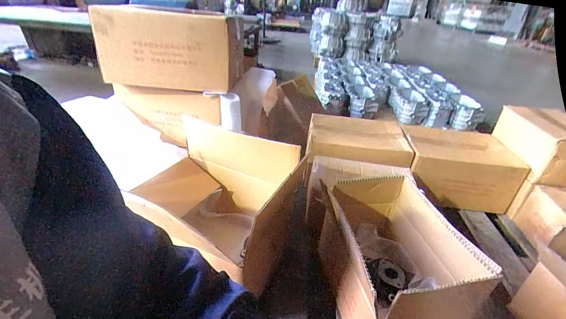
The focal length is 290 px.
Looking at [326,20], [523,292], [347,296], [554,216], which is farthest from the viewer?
[326,20]

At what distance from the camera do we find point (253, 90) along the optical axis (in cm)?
102.3

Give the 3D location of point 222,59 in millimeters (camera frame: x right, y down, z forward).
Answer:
(-216, -357, 1023)

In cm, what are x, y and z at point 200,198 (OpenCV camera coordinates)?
(-22.5, 10.8, 78.4)

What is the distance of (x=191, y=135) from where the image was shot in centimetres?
85.2

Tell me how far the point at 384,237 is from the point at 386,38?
2253 mm

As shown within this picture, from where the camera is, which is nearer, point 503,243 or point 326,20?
point 503,243

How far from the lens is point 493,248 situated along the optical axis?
938mm

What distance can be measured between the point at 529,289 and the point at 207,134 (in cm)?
88.6

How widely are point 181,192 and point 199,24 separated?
1.395 ft

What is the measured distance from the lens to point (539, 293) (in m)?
0.647

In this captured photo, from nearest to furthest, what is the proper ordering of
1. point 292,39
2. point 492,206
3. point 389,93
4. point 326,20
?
point 492,206 < point 389,93 < point 326,20 < point 292,39

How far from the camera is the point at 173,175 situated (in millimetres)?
773

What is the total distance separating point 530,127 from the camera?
3.571ft

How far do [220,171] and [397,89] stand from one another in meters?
1.324

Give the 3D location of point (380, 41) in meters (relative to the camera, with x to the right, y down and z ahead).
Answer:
(0.855, -1.037, 2.513)

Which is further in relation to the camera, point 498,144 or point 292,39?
point 292,39

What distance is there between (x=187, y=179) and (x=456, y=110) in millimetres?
1549

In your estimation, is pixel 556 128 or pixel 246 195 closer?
pixel 246 195

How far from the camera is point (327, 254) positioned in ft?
2.383

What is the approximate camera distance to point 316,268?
0.729 m

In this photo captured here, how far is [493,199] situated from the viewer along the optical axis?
3.333 ft

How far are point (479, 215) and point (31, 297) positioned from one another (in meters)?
1.224
